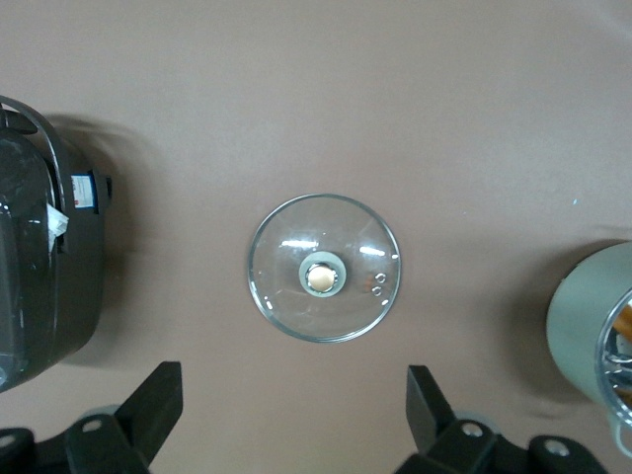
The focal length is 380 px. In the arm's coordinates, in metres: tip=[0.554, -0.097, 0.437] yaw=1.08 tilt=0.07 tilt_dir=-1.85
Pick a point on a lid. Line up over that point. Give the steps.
Lid: at (323, 261)
Spot straight below the gripper: (332, 254)
Offset right in the image: about -0.013 m
Offset up in the image: about -0.008 m
Image right, in the arm's axes = (cos(yaw), sin(yaw)) = (cos(1.08), sin(1.08)) = (0.471, 0.882)
Image up, in the arm's axes = (-sin(yaw), cos(yaw)) = (-0.882, 0.471)
Move = offset right * image right + offset up * image up = -0.013 * (0.471, 0.882) + (-0.008) * (-0.882, 0.471) = (0.001, -0.015) m
New position = tip + move = (0.554, -0.097) + (0.001, -0.015) = (0.555, -0.112) m
Distance to move = sqrt(0.001^2 + (-0.015)^2) = 0.015 m
Already lined up (within 0.02 m)? 0.015 < 0.02, so yes
